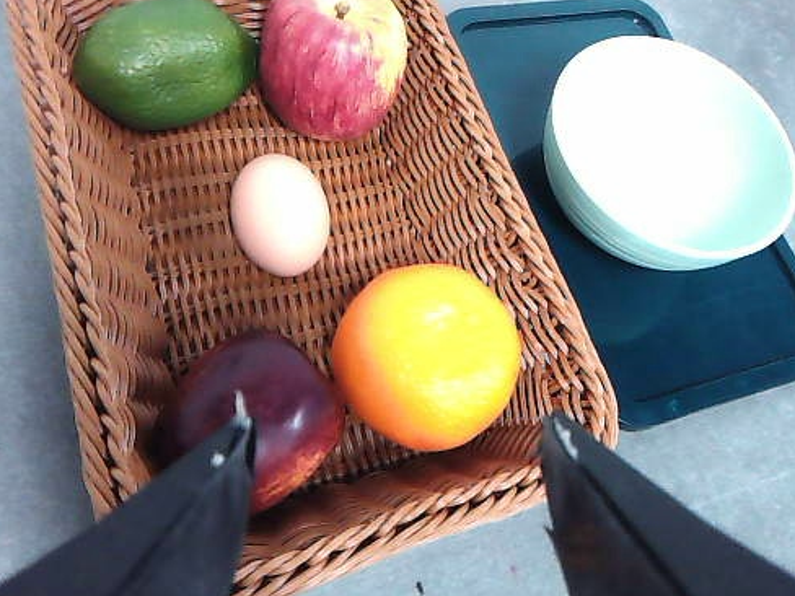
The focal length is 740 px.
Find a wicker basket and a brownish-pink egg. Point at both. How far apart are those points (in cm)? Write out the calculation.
Wicker basket: pixel (75, 210), depth ≈ 28.4 cm
Brownish-pink egg: pixel (277, 210), depth ≈ 32.0 cm
Difference in the image plane ≈ 7.1 cm
Depth difference = 32.0 - 28.4 = 3.6 cm
Distance = √(difference in the image plane² + depth difference²) = √(7.1² + 3.6²) = 8.0 cm
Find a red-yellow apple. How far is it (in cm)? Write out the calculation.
Location: (336, 52)
Edge pixels: (259, 50), (404, 67)
Size in pixels = √((404 - 259)² + (67 - 50)²) = 146 px
Physical size ≈ 6.9 cm
Distance = focal length · physical size / size in pixels = 740 · 6.9 / 146 = 35.0 cm
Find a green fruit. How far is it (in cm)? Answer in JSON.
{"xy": [165, 59], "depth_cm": 32.7}
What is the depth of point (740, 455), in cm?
38.0
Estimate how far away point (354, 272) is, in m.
0.361
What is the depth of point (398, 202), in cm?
38.5
